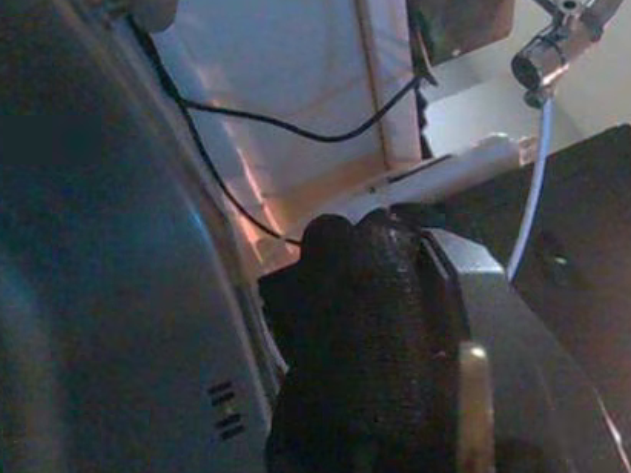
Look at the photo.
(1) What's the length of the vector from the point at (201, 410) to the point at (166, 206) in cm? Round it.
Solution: 16 centimetres
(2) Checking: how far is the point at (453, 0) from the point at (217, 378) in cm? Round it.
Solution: 43 centimetres
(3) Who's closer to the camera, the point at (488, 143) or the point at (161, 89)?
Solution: the point at (161, 89)
